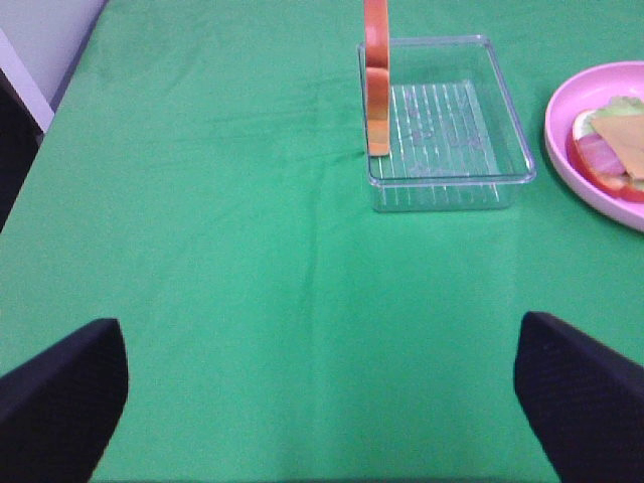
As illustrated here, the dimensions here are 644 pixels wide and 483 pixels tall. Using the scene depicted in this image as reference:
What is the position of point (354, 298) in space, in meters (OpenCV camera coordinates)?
(0.027, 0.062, 0.392)

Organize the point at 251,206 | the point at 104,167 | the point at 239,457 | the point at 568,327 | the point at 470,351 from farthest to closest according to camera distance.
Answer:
the point at 104,167, the point at 251,206, the point at 470,351, the point at 239,457, the point at 568,327

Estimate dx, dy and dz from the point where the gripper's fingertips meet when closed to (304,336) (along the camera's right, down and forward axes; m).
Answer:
(-0.012, 0.056, 0.254)

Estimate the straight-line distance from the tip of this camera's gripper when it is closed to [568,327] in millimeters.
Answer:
56

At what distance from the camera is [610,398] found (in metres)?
0.087

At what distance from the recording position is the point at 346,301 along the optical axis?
390mm

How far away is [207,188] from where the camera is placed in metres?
0.466

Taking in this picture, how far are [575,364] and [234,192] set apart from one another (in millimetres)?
389

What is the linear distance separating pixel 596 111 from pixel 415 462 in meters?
0.351

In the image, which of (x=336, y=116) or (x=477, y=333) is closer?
(x=477, y=333)

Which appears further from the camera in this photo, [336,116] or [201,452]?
[336,116]

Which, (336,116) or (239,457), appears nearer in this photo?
(239,457)

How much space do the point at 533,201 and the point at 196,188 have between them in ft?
1.001

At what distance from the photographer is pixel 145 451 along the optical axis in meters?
0.334

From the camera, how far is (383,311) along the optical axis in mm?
384

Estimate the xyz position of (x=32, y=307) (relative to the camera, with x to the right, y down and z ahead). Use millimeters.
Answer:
(-229, 70, 399)

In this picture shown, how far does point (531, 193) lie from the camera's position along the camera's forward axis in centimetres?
44.5

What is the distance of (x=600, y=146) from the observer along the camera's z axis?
43.0 cm

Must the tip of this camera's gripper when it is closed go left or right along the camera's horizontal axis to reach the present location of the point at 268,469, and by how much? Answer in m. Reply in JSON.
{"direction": "left", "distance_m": 0.033}

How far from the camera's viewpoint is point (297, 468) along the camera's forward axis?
324 millimetres

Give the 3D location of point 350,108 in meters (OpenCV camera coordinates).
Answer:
(0.032, -0.117, 0.523)

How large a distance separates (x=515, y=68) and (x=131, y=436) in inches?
20.00

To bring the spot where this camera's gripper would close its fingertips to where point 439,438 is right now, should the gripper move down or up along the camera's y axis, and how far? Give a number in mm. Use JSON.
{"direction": "down", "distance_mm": 112}

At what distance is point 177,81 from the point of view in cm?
56.3

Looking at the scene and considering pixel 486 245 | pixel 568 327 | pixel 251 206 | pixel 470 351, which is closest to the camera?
pixel 568 327

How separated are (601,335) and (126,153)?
1.461 ft

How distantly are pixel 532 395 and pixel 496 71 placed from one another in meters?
0.416
